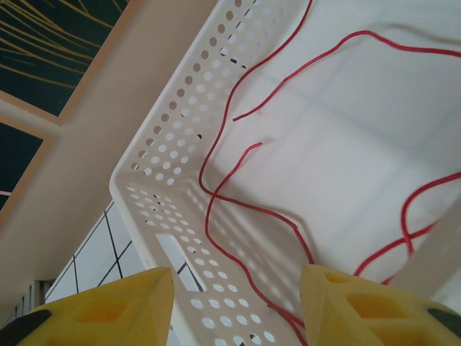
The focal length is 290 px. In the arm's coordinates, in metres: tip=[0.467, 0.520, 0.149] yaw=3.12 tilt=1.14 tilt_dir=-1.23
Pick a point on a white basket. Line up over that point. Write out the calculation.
White basket: at (338, 163)
Where the gripper would land: (358, 311)
Gap right in the picture ≈ 0.011 m (measured in the arm's xy plane; from this camera angle, the point appears left of the landing spot)
Gap up in the picture ≈ 0.101 m
Picture right, in the arm's axes = (cos(yaw), sin(yaw)) = (cos(3.12), sin(3.12)) = (-1.000, 0.022)
Picture up, in the arm's axes = (-sin(yaw), cos(yaw)) = (-0.022, -1.000)
Move = gap right · picture right + gap up · picture up = 0.011 · (-1.000, 0.022) + 0.101 · (-0.022, -1.000) = (-0.013, -0.101) m
Target = tip + move = (0.467, 0.520) + (-0.013, -0.101) = (0.454, 0.419) m
Distance to move = √((-0.013)² + (-0.101)²) = 0.102 m
Lined up before the move (within 0.02 m)? 0.102 ≥ 0.02, so no
